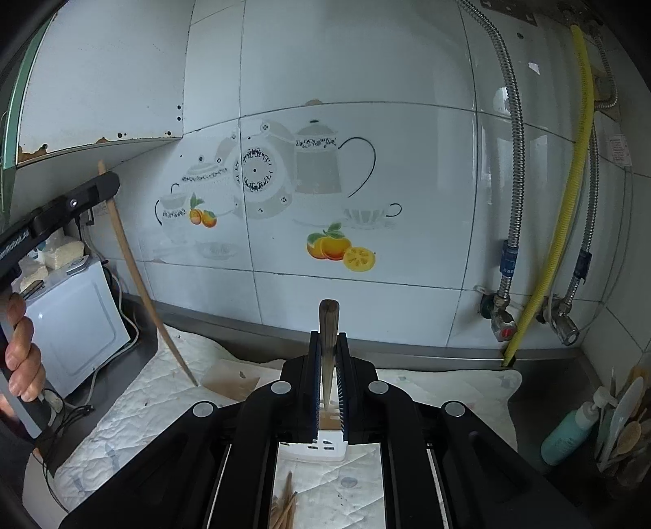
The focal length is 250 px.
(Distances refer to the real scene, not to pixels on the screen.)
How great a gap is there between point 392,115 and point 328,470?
19.46 inches

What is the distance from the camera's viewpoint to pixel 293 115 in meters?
0.29

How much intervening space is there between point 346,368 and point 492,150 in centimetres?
32.1

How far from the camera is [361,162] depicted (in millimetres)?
295

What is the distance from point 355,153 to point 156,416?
56.1 centimetres

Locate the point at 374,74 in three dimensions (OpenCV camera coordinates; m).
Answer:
(0.063, -0.258, 0.238)

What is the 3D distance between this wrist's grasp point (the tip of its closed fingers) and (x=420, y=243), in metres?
0.24

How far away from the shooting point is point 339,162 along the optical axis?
0.992ft

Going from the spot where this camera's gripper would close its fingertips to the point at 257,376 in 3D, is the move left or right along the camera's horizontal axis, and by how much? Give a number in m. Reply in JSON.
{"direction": "left", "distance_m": 0.093}

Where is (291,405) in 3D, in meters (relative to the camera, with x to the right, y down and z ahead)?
(-0.011, 0.042, 0.074)

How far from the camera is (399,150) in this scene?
0.28 metres

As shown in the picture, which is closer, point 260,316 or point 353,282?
point 353,282

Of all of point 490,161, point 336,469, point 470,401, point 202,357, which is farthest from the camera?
point 202,357

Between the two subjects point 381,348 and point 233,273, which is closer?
point 381,348

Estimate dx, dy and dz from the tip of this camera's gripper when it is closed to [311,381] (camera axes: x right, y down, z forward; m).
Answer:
(-0.006, 0.001, -0.045)

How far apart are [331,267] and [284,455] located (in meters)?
0.30

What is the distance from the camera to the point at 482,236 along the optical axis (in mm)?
288

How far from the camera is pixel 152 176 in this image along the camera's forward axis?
384mm

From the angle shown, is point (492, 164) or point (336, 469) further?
point (336, 469)

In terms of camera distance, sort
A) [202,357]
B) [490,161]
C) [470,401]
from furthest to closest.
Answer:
[202,357] > [470,401] > [490,161]

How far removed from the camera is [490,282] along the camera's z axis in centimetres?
30.8

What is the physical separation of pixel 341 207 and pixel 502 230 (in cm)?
22.8

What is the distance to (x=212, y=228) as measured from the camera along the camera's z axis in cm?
39.6

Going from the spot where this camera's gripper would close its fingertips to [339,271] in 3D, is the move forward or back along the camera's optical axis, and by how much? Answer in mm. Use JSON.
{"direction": "forward", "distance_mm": 238}

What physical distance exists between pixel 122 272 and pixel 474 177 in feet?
2.70

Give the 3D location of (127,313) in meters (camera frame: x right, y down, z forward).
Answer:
(-0.577, 0.106, 0.563)

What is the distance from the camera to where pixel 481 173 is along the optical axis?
0.837 ft
